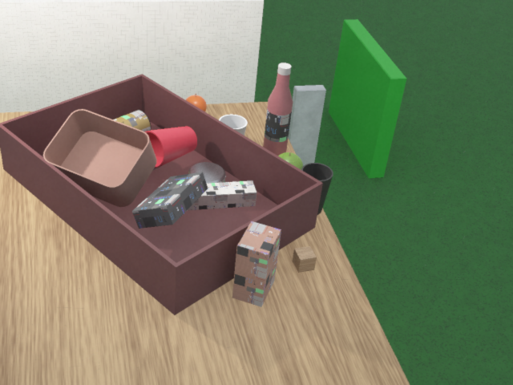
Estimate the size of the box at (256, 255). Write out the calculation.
Actual size ≈ 15.2 cm
Opposite edges: (250, 302), (261, 224)
Size in the image = √((261 - 250)² + (302 - 224)²) = 79 px
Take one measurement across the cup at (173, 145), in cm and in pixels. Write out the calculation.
Actual size ≈ 7.0 cm
Opposite edges: (169, 128), (177, 158)
Size in the image = √((177 - 169)² + (158 - 128)²) = 31 px
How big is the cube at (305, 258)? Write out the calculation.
Actual size ≈ 4.8 cm
Opposite edges: (292, 261), (315, 257)
Size in the image = √((315 - 292)² + (261 - 257)²) = 23 px
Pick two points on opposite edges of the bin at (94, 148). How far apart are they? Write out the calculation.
Actual size ≈ 21.3 cm
Opposite edges: (60, 127), (145, 180)
Size in the image = √((145 - 60)² + (180 - 127)²) = 100 px
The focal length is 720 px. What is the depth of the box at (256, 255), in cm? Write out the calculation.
Depth = focal length · actual size / size in the image = 720 · 15.2 / 79 = 138.5 cm
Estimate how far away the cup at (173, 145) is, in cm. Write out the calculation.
Depth = focal length · actual size / size in the image = 720 · 7.0 / 31 = 162.6 cm
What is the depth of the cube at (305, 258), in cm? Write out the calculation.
Depth = focal length · actual size / size in the image = 720 · 4.8 / 23 = 150.3 cm
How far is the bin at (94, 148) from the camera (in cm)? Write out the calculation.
Depth = focal length · actual size / size in the image = 720 · 21.3 / 100 = 153.4 cm
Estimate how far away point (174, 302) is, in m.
1.31
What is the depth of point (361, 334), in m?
1.33
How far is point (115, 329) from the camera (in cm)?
129.0
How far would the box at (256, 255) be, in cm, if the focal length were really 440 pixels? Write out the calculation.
Depth = focal length · actual size / size in the image = 440 · 15.2 / 79 = 84.7 cm
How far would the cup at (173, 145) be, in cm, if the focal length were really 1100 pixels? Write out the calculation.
Depth = focal length · actual size / size in the image = 1100 · 7.0 / 31 = 248.4 cm
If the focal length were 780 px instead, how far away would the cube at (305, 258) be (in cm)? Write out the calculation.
Depth = focal length · actual size / size in the image = 780 · 4.8 / 23 = 162.8 cm
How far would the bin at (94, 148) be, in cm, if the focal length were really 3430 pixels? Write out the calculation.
Depth = focal length · actual size / size in the image = 3430 · 21.3 / 100 = 730.6 cm
